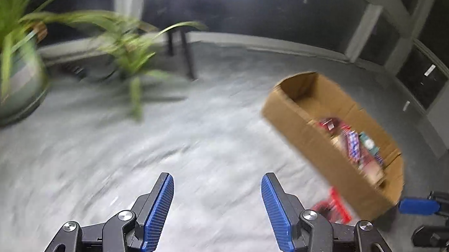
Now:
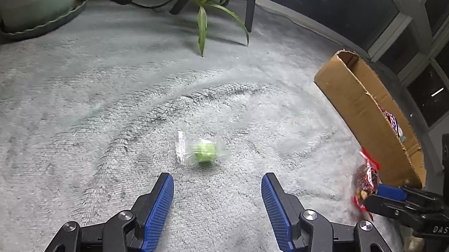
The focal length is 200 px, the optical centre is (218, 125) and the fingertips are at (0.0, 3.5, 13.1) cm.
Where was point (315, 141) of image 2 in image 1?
[251, 184]
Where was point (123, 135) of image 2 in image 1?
[82, 203]
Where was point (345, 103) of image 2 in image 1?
[292, 134]
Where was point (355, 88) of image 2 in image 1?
[296, 119]
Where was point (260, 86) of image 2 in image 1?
[192, 142]
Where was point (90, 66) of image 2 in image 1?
[57, 149]
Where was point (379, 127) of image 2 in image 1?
[329, 154]
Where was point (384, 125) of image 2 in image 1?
[333, 152]
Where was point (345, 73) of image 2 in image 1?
[284, 107]
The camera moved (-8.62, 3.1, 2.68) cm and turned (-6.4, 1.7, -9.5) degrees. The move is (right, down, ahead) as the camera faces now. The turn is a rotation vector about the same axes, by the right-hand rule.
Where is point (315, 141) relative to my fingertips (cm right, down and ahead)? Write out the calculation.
Same point in image 1: (251, 184)
Lens distortion: too large to triangulate
Depth by eye ≈ 20.2 cm
Right of the camera ≈ 10.7 cm
Down from the camera ≈ 1.7 cm
Offset = (right, down, depth) - fingertips = (10.7, 1.7, 20.2) - (0.0, 3.5, 13.1) = (10.7, -1.8, 7.1) cm
Between the fingers? no
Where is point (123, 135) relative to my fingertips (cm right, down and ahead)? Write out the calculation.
Same point in image 1: (82, 203)
Lens distortion: too large to triangulate
Depth by eye ≈ 13.1 cm
Right of the camera ≈ -6.8 cm
Down from the camera ≈ 0.7 cm
Offset = (right, down, depth) - fingertips = (-6.8, 0.7, 13.1) - (0.0, 3.5, 13.1) = (-6.8, -2.8, 0.0) cm
Between the fingers? no
